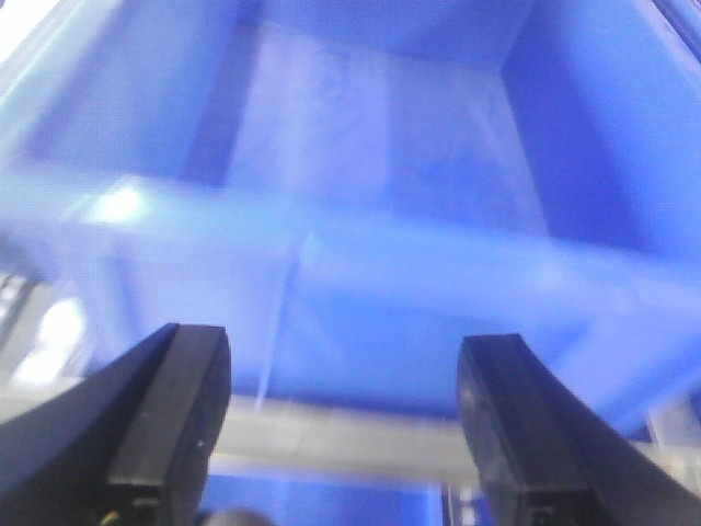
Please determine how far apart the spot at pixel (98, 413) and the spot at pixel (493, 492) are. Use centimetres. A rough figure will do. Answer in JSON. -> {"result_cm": 6}
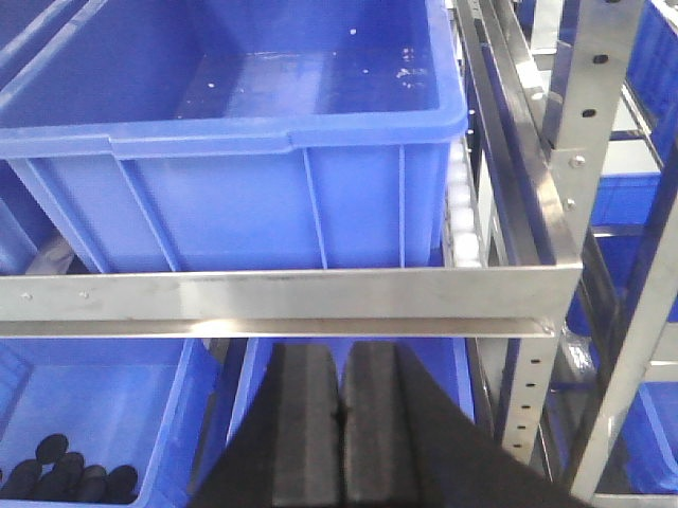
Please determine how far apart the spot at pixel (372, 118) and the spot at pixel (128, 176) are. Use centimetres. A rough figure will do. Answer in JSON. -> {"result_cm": 19}
